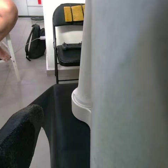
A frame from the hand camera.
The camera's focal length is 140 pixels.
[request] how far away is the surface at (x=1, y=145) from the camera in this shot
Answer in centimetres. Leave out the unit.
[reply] 5.9
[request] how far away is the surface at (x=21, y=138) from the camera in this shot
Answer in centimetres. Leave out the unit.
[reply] 6.8
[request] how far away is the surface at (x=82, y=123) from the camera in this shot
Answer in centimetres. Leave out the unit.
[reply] 30.6
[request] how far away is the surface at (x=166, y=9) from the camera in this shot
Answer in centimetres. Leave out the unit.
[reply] 10.5
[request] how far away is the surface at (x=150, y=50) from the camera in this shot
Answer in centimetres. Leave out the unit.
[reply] 11.5
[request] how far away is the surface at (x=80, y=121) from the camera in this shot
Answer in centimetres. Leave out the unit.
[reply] 31.0
